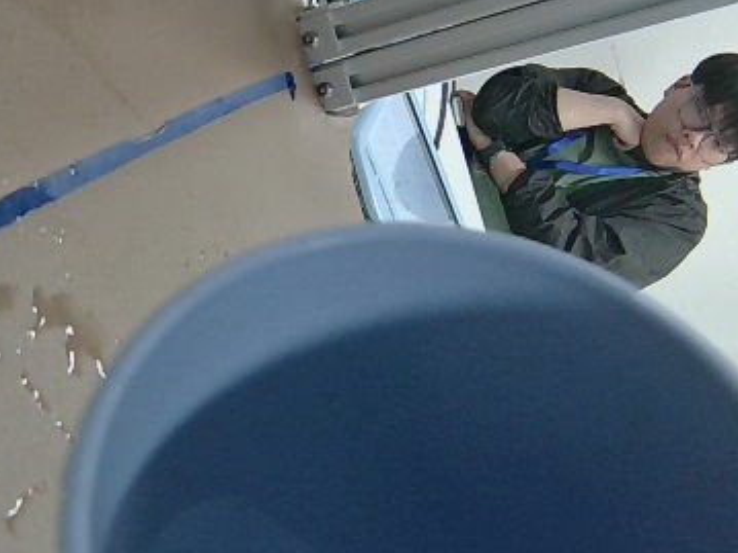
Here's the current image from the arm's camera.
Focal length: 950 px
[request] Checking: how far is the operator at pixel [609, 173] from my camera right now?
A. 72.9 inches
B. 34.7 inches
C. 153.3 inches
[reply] A
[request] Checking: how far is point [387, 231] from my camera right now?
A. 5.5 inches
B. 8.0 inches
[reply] A
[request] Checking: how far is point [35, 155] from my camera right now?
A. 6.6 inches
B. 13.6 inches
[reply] B
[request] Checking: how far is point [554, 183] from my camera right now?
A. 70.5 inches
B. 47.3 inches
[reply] A
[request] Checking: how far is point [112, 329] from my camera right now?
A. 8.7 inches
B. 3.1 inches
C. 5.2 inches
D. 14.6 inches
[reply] D
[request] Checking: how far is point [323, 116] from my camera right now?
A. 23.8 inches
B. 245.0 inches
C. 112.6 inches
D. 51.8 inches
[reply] A
